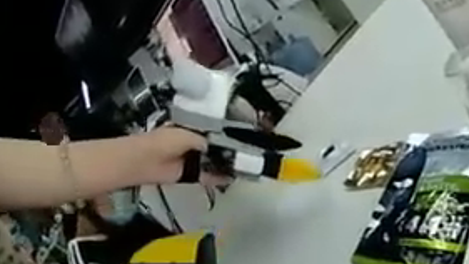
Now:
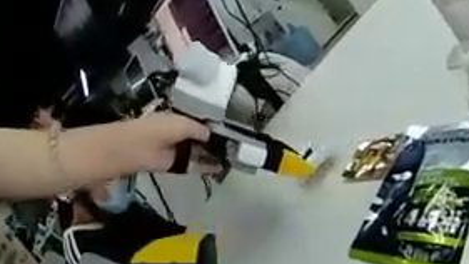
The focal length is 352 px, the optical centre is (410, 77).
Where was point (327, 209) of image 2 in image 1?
[329, 217]
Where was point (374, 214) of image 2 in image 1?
[376, 221]
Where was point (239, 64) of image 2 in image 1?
[240, 75]
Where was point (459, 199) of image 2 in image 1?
[460, 205]
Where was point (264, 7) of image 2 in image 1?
[264, 17]
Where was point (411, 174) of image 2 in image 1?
[412, 181]
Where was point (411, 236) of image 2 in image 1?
[413, 242]
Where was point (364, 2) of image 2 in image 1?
[364, 11]
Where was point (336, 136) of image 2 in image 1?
[337, 144]
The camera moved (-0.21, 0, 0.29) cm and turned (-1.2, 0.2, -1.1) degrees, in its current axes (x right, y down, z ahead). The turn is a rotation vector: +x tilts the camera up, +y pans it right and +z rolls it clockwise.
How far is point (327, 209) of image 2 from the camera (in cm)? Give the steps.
Same point in image 1: (329, 217)
Lens distortion: too large to triangulate
Depth by eye: about 35.2 cm
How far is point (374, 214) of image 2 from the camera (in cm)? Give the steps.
Same point in image 1: (376, 221)
Lens distortion: too large to triangulate
Depth by eye: about 30.5 cm
